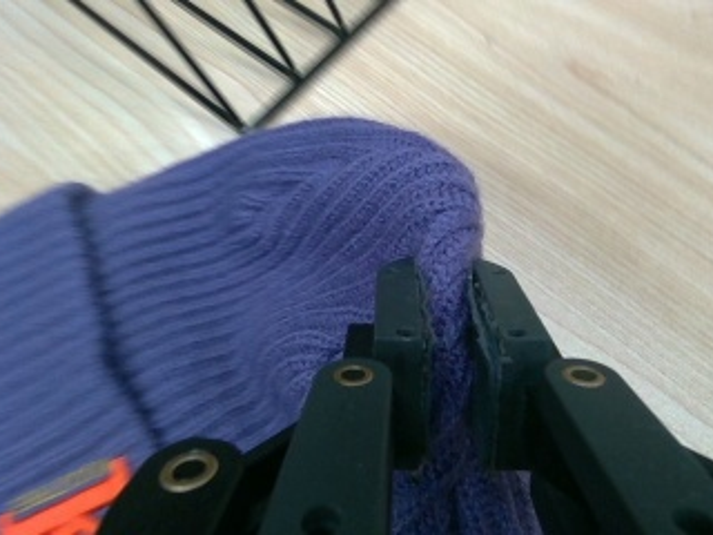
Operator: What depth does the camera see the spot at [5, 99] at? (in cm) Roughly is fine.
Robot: 24 centimetres
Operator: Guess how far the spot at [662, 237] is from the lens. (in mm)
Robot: 175 millimetres
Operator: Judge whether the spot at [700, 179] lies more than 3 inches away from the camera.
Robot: yes
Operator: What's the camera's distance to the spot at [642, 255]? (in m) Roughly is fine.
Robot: 0.17 metres
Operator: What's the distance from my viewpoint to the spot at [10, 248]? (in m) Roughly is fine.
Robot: 0.20 metres
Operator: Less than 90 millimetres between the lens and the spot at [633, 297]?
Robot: no
